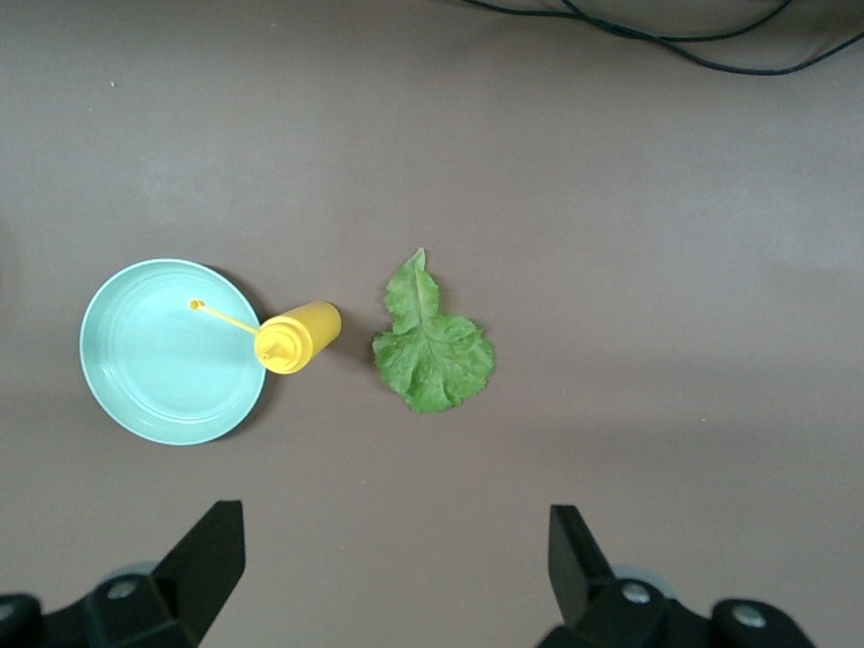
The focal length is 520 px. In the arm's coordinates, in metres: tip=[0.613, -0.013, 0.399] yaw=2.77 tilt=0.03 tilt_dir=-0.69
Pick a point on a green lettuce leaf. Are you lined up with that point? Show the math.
Green lettuce leaf: at (436, 358)
Spot straight below the gripper: (432, 343)
Error right in the picture ≈ 0.004 m
Error up in the picture ≈ -0.016 m
Picture right, in the arm's axes = (cos(yaw), sin(yaw)) = (cos(2.77), sin(2.77)) = (-0.932, 0.363)
Picture up, in the arm's axes = (-sin(yaw), cos(yaw)) = (-0.363, -0.932)
Move = error right × picture right + error up × picture up = 0.004 × (-0.932, 0.363) + (-0.016) × (-0.363, -0.932) = (0.002, 0.016) m
Goal = tip + move = (0.613, -0.013) + (0.002, 0.016) = (0.615, 0.003) m
Distance to move = √(0.002² + 0.016²) = 0.016 m
Lined up (within 0.02 m)? 0.016 < 0.02, so yes
